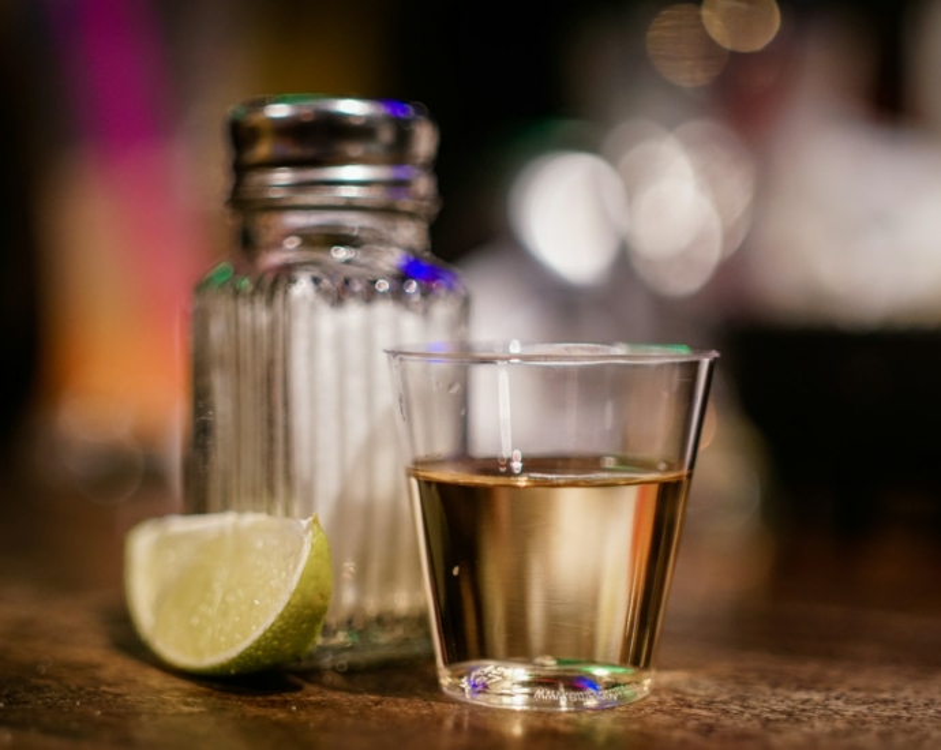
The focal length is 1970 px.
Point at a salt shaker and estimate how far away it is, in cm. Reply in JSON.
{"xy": [325, 345], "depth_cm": 30.7}
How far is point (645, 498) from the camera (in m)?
0.277
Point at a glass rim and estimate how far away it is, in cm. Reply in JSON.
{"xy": [548, 353], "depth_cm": 28.9}
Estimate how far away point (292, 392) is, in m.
0.307
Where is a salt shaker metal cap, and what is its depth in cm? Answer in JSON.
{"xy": [333, 154], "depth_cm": 31.1}
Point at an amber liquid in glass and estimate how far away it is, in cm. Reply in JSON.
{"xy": [548, 569], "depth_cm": 27.4}
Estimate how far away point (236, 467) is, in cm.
31.1
